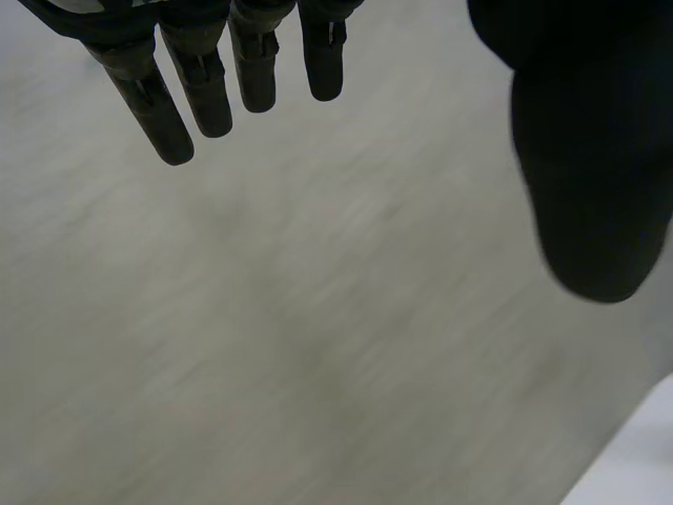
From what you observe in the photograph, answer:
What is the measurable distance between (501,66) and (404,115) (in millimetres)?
365

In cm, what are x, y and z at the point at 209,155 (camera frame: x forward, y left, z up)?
(71.6, 22.2, 17.6)

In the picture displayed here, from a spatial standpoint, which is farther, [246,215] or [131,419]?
[246,215]

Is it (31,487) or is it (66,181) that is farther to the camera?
(66,181)

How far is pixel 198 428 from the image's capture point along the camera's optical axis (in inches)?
22.00

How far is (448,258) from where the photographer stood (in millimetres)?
784

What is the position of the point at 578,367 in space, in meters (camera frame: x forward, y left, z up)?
(0.778, -0.459, -0.212)

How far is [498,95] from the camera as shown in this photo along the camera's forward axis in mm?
1005

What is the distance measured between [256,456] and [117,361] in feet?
0.76

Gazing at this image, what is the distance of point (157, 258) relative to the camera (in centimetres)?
62.6

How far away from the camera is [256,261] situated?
26.42 inches

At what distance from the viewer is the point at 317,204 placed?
744 millimetres

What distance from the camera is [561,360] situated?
77.3 centimetres

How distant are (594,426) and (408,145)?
637mm

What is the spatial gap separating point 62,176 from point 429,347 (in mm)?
648

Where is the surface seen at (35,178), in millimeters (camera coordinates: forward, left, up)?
(616, 456, 117)

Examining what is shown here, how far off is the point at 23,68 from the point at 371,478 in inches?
33.62

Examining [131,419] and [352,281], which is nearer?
[131,419]

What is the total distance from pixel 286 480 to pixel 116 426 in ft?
0.78

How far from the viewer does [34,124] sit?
2.119 feet

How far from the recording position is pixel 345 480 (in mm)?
589
